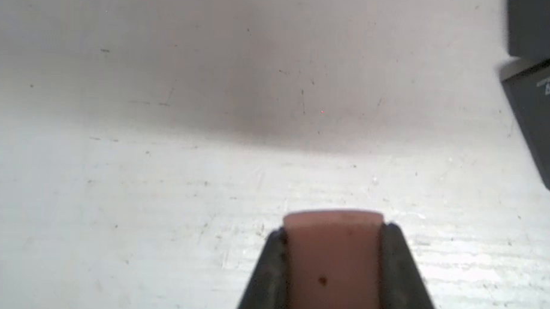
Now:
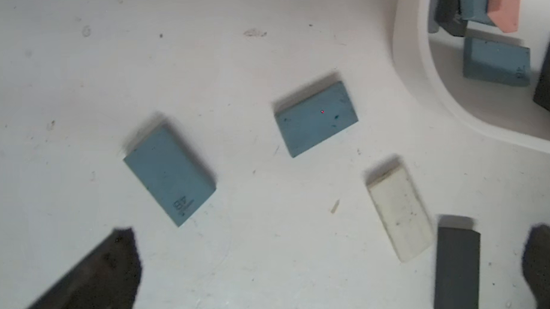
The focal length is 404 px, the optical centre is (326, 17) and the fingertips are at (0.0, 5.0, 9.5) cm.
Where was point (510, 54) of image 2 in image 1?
out of view
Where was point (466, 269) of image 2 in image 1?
out of view
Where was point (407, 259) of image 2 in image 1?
out of view
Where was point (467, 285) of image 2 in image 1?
out of view
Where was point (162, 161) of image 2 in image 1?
out of view
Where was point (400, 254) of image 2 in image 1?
out of view
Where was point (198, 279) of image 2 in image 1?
[178, 33]
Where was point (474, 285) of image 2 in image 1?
out of view
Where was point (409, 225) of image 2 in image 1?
out of view
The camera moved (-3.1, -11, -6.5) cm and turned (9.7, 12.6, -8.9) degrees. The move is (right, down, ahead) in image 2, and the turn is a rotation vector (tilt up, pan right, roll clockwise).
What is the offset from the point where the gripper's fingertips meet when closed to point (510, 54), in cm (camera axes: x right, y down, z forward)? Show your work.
Match in image 1: out of view, so can't triangulate
Depth by eye ≈ 26.5 cm
Right of the camera = (x - centre x) * depth / focal length = (510 - 326) * 26.5 / 404 = 12.1 cm
Down from the camera = (y - centre y) * depth / focal length = (54 - 17) * 26.5 / 404 = 2.4 cm
Offset = (right, down, depth) - fingertips = (12.1, 2.4, 26.5) - (0.0, 5.0, 9.5) = (12.1, -2.6, 17.0) cm
Between the fingers? no
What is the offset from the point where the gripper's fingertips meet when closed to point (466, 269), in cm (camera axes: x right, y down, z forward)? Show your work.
Match in image 1: out of view, so can't triangulate
Depth by eye ≈ 23.8 cm
Right of the camera ≈ 8.3 cm
Down from the camera ≈ 14.0 cm
Offset = (right, down, depth) - fingertips = (8.3, 14.0, 23.8) - (0.0, 5.0, 9.5) = (8.3, 9.0, 14.3) cm
Between the fingers? no
